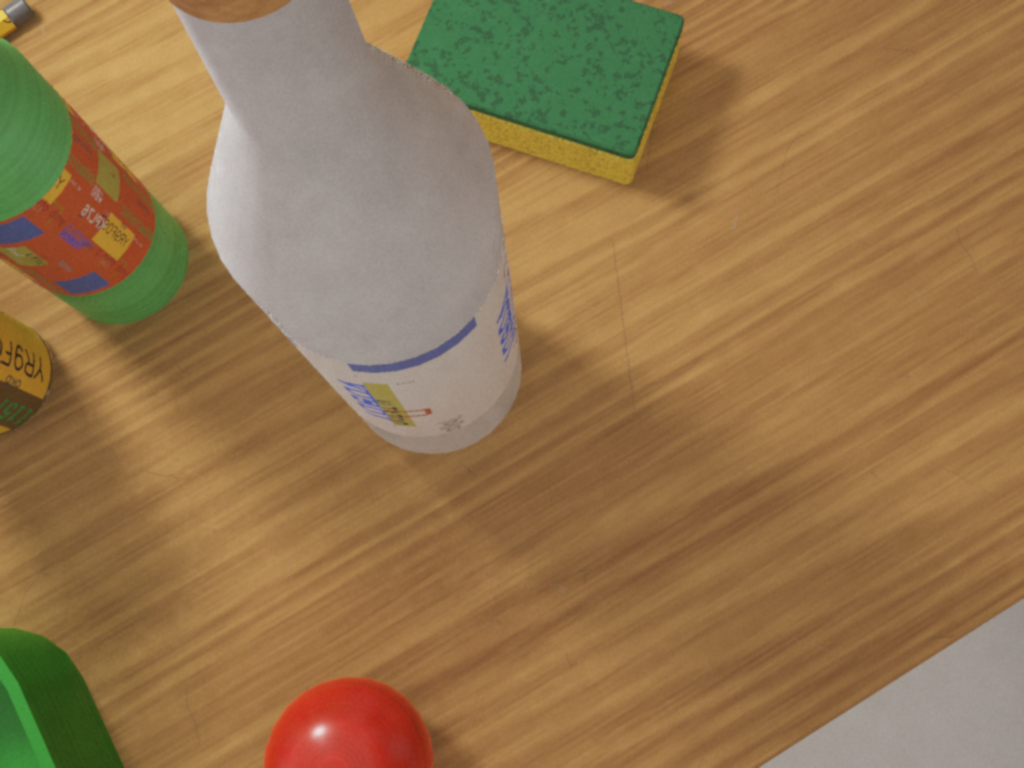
Estimate the distance between the camera and the sponge near column 556, row 74.
[A] 44.4 cm
[B] 21.1 cm

A

What distance is the spot at column 519, row 299 from the camera at?
[A] 75.4 cm
[B] 45.4 cm

B

How far away from the viewer does the spot at column 639, row 710 sit?
[A] 17.4 cm
[B] 26.8 cm
[C] 11.3 cm
[D] 41.1 cm

D

depth from camera for the spot at column 724, row 710
[A] 41.0 cm
[B] 27.9 cm

A

Depth check: is the spot at column 0, row 625 in front of the spot at column 373, row 113 from the camera's point of view?
[A] Yes
[B] No

B

